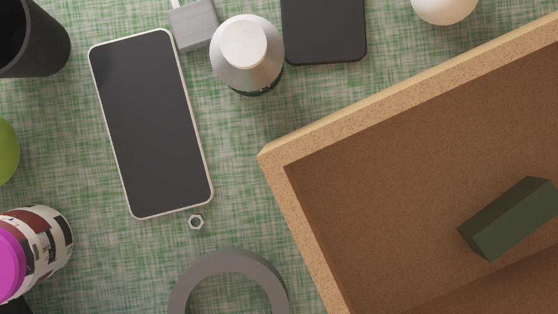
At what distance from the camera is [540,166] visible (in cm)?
45.8

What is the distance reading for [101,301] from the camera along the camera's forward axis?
466mm

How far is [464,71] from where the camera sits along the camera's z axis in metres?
0.238

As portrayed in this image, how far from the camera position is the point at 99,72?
0.447 m

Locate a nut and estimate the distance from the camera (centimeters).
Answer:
(192, 224), 45.9 centimeters

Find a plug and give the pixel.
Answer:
(193, 23)

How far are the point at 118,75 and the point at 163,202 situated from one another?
0.118 m

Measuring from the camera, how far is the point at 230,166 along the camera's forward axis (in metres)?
0.460

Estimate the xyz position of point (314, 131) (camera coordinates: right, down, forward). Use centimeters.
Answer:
(1.6, -1.2, 23.9)

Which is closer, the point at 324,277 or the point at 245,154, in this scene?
the point at 324,277

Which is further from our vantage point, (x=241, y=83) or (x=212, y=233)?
(x=212, y=233)

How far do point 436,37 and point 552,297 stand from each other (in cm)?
23.2

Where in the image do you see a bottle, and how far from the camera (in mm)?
(248, 55), 328 mm

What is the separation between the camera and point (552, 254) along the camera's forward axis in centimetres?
44.4

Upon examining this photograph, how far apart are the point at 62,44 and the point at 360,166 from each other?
0.905 feet

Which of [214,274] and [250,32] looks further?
[214,274]

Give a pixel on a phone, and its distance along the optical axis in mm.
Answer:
[151,123], 450 mm

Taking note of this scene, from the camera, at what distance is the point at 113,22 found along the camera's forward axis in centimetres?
45.3

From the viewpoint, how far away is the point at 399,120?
1.494 feet

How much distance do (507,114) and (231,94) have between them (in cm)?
24.6

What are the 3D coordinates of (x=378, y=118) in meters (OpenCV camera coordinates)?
(0.046, -0.018, 0.239)
